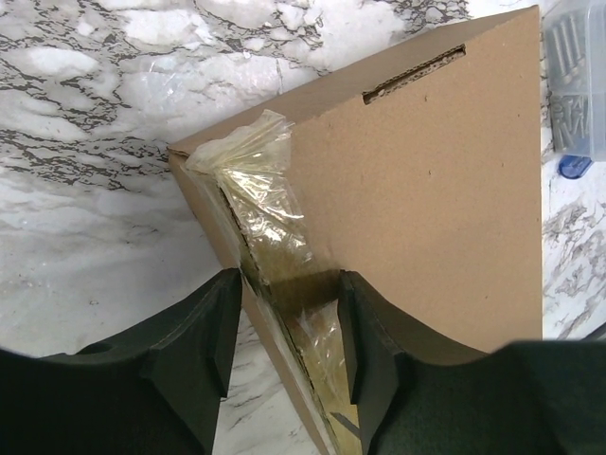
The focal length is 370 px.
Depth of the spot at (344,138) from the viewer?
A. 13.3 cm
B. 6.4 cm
A.
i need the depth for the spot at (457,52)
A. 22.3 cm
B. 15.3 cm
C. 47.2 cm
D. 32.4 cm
B.
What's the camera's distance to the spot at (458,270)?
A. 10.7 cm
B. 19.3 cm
B.
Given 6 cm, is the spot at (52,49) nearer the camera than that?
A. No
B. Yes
A.
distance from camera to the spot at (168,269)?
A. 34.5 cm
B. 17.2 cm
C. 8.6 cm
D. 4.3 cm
B.
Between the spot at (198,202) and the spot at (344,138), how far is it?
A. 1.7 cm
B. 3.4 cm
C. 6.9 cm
C.
